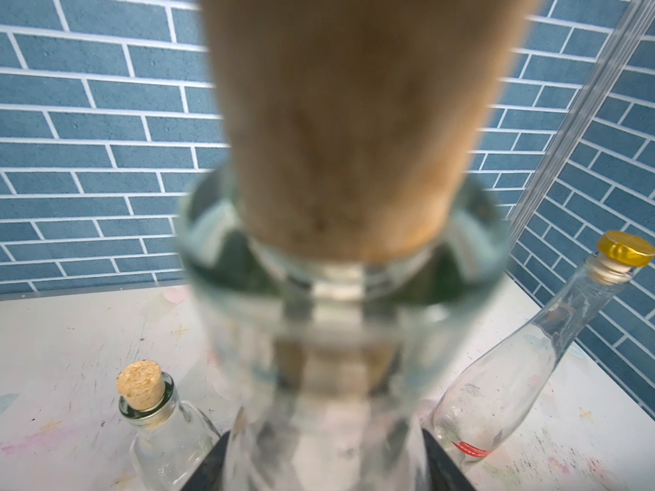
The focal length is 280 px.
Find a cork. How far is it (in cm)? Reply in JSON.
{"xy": [141, 384], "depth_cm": 16.6}
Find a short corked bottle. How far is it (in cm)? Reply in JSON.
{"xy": [178, 435], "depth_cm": 19.6}
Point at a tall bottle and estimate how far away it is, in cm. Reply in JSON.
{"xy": [488, 399], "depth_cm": 29.2}
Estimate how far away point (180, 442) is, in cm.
19.9
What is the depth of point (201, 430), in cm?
21.7
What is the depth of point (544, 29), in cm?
48.0
